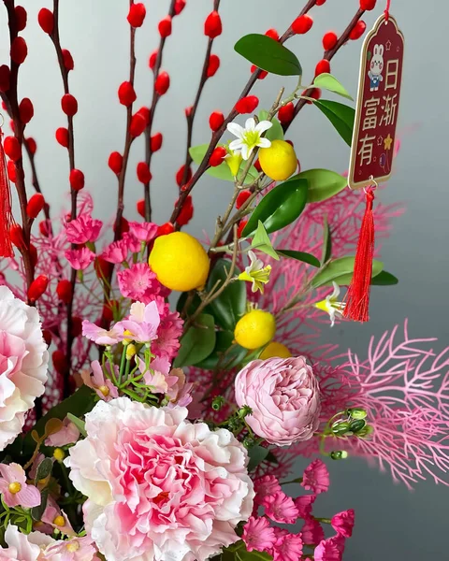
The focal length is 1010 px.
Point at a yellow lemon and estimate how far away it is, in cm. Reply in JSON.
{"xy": [180, 262], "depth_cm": 56.0}
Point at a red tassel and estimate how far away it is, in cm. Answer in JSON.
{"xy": [362, 267], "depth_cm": 57.3}
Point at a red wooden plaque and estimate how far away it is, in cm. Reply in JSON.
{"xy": [376, 104], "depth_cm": 54.3}
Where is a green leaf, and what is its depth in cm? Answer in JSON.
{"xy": [227, 297], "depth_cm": 62.8}
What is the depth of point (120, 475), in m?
0.496
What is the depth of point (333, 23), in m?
0.794
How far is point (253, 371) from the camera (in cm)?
55.3
